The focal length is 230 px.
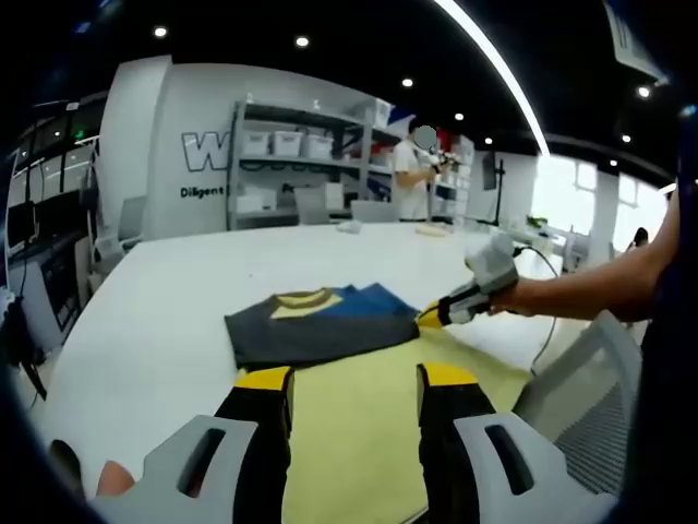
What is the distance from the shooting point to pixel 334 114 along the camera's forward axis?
220.3cm

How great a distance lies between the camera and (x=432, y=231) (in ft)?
4.422

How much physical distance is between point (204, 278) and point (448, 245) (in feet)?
3.542

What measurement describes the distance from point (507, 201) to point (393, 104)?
11.519ft

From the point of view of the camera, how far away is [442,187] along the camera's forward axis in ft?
13.728

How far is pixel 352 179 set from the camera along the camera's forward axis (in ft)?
10.984

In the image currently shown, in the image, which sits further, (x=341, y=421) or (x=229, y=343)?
(x=229, y=343)

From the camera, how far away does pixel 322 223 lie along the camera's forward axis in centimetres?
230.8

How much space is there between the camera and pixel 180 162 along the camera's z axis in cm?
184.2

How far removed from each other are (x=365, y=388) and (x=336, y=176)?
10.651 ft

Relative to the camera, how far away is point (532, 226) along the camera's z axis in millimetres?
3020

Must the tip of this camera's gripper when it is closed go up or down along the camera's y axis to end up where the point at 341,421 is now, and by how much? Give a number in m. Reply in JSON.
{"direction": "down", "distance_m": 0.124}

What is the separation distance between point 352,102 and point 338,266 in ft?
11.025

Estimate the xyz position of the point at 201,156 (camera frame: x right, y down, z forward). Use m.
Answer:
(-1.705, -1.169, 1.985)

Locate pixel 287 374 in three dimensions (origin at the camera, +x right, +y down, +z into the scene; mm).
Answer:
(-31, 53, 96)

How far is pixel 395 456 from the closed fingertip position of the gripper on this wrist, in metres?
0.155

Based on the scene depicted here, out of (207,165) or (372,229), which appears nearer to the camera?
(372,229)

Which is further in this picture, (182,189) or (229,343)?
(182,189)

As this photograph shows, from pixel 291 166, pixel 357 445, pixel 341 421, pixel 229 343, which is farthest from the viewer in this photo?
pixel 291 166

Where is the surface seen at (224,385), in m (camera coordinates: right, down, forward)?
(-0.162, 0.156, 0.226)

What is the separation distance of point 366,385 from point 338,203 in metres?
2.552

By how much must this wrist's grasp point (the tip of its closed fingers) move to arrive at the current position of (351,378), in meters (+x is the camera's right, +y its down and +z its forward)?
(0.000, 0.102, 0.152)

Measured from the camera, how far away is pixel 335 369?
289 millimetres

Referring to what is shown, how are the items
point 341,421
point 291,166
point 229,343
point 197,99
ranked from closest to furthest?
point 341,421
point 229,343
point 197,99
point 291,166

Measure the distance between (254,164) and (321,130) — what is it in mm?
1043

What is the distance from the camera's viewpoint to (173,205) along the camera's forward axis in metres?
1.936

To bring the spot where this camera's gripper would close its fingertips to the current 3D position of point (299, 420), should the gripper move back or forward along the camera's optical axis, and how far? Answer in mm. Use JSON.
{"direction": "forward", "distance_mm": 78}
